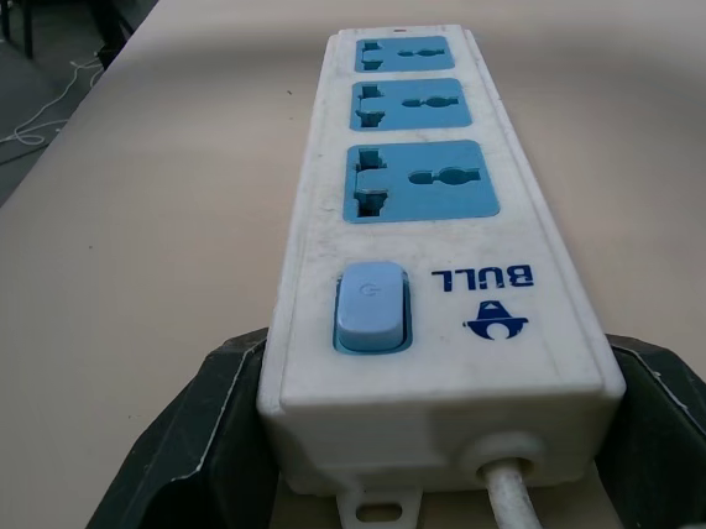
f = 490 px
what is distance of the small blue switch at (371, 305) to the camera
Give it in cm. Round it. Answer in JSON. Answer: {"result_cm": 8}
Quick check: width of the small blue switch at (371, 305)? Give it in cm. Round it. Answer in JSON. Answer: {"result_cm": 1}
